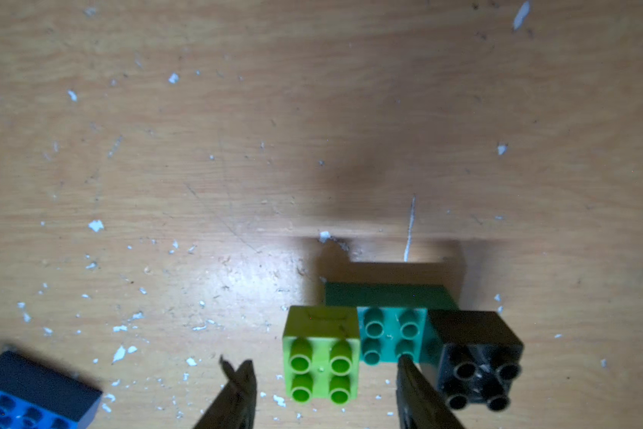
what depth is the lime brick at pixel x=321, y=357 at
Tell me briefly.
Close to 9.7 centimeters.
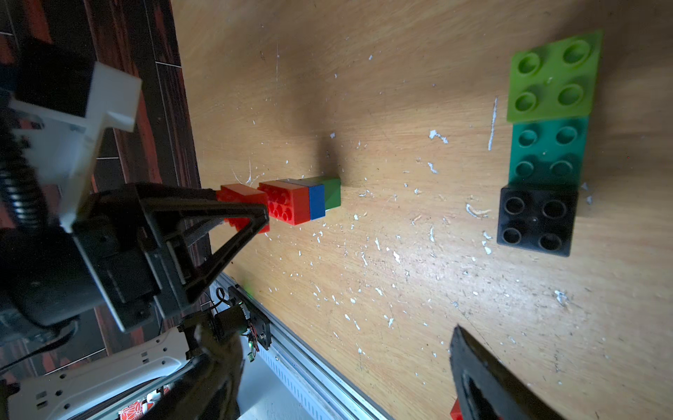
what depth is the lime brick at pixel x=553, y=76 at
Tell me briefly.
Close to 10.7 centimeters.
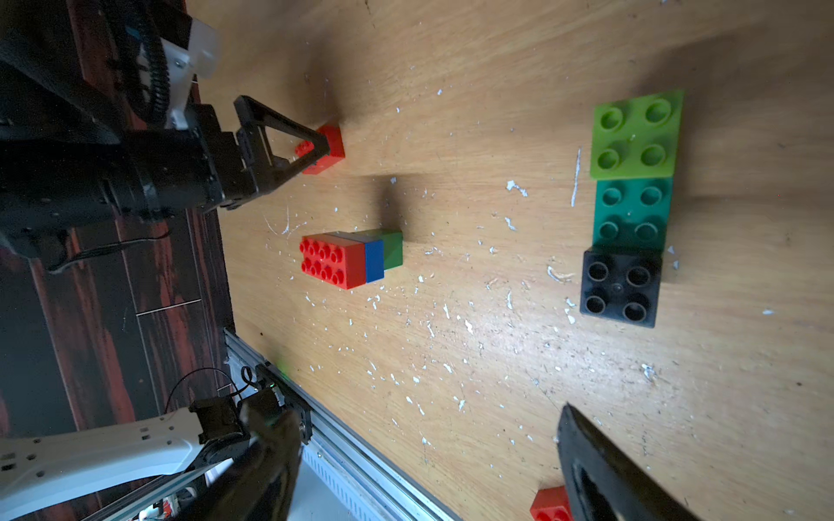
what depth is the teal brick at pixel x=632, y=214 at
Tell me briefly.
Close to 14.4 centimeters.
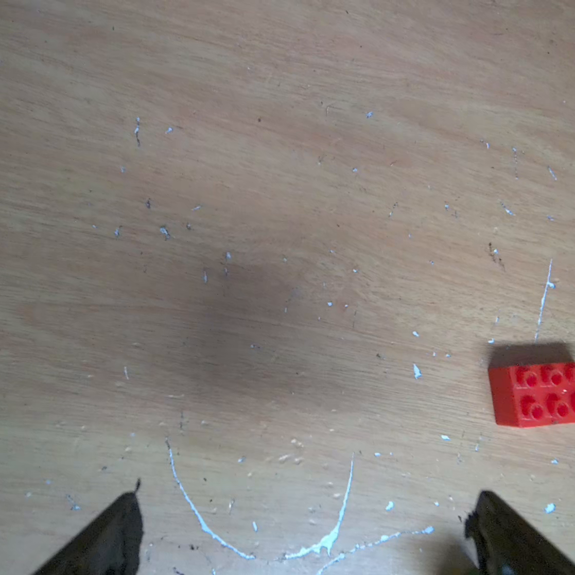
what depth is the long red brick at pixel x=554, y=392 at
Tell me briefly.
Close to 19.8 centimeters.
